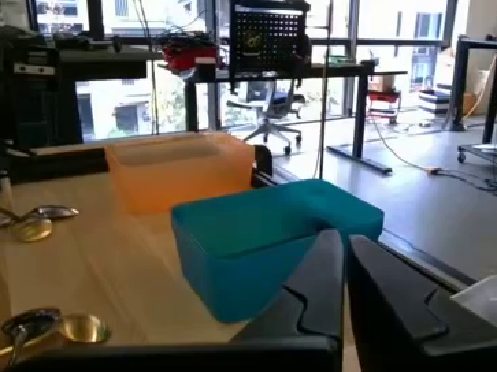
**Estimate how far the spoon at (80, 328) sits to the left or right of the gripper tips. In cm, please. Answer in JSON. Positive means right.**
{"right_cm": -19.3}

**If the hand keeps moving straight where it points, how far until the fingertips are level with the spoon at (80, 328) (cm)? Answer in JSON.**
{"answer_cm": 18.5}

